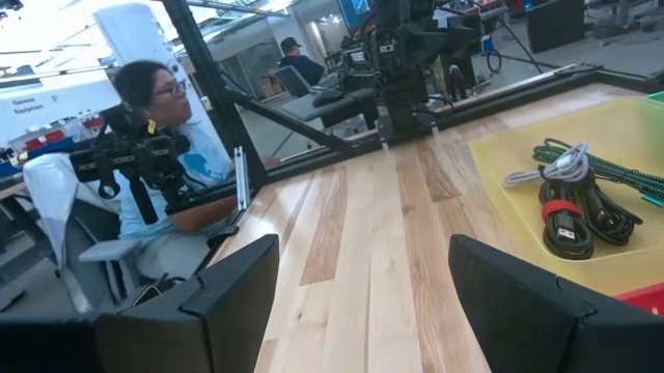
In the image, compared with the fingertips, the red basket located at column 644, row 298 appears lower.
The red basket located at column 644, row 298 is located 0.207 meters from the end effector's fingertips.
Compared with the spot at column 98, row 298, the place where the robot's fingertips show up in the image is higher.
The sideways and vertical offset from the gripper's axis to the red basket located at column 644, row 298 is 0.178 meters right and 0.078 meters down.
